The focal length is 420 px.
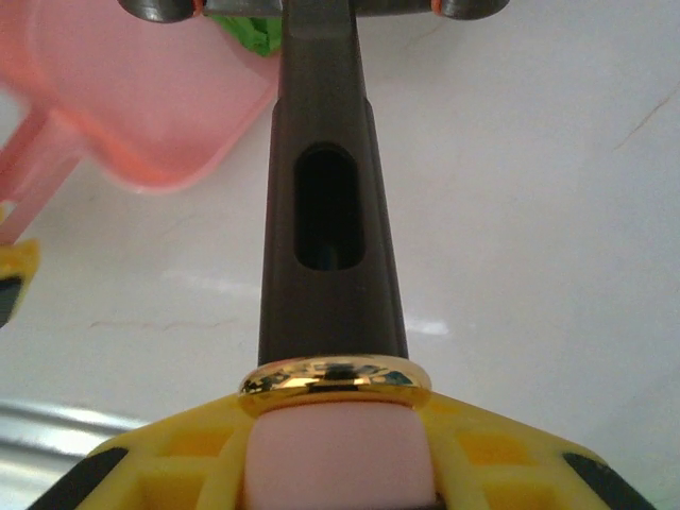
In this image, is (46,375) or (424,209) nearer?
(424,209)

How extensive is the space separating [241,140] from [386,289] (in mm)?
170

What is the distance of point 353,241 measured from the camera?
7.7 centimetres

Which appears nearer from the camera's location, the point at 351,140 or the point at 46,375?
the point at 351,140

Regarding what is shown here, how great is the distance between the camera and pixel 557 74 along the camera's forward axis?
0.639ft

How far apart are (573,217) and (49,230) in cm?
29.2

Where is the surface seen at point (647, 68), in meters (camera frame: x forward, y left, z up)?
(0.190, -0.143, 0.086)

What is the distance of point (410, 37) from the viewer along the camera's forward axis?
0.646 feet

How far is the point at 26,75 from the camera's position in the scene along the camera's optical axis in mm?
220

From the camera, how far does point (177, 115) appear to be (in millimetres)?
218

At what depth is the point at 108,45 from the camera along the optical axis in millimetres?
212

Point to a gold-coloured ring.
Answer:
(335, 373)

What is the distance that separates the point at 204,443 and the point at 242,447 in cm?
1.2

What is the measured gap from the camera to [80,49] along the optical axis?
21.4cm

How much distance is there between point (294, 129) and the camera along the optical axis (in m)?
0.091

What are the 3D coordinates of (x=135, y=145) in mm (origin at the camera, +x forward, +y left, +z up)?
(224, 109, 59)

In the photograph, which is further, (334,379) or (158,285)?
(158,285)

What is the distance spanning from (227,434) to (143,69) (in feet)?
0.675
